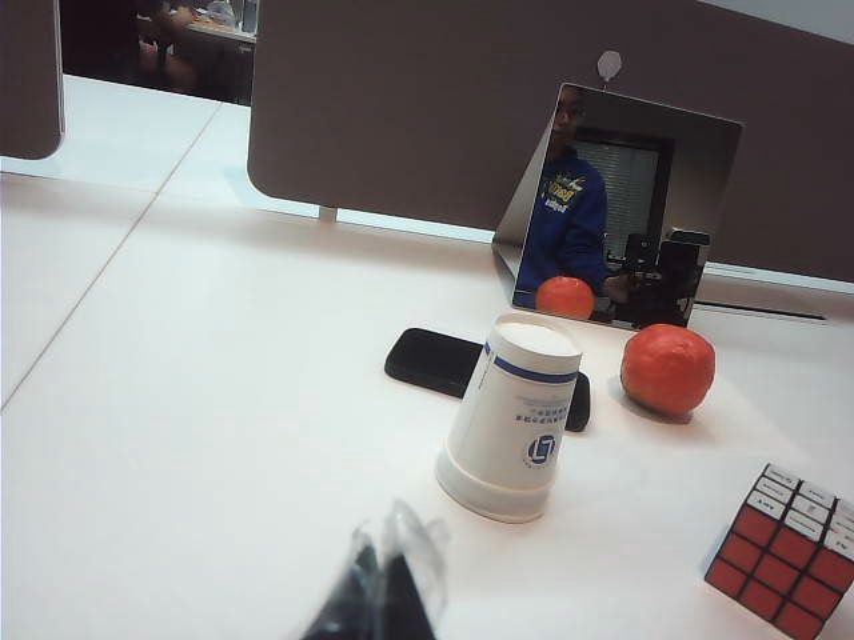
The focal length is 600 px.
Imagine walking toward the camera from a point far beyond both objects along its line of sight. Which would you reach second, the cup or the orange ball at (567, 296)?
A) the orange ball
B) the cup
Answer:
B
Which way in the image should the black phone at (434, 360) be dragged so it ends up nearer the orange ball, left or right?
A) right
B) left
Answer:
A
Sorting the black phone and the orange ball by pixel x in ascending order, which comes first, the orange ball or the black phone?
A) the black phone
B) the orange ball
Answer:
A
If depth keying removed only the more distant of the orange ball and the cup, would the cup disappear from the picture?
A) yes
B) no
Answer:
B
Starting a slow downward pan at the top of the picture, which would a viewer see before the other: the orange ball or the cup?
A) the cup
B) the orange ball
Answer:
B
